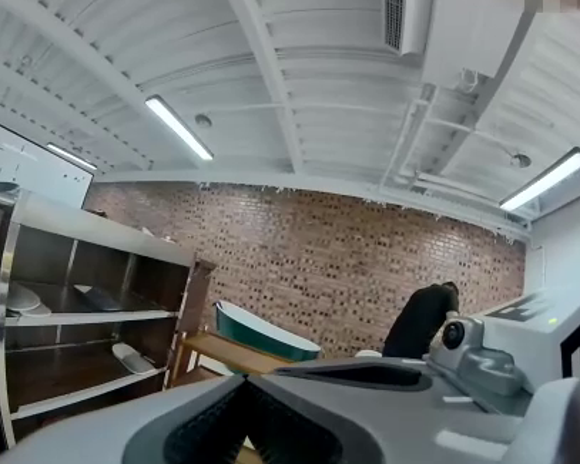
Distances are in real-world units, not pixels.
How distant is point x=156, y=322 from point x=257, y=207?
Answer: approximately 2.4 m
From this vantage point, how far off is point x=164, y=150?
Answer: approximately 3.4 m
Between point x=164, y=150 and point x=344, y=232, what's the distance?
Answer: approximately 3.3 m
Which of point x=257, y=207 or point x=156, y=322 is the shorter distance from the camera?
Answer: point x=156, y=322
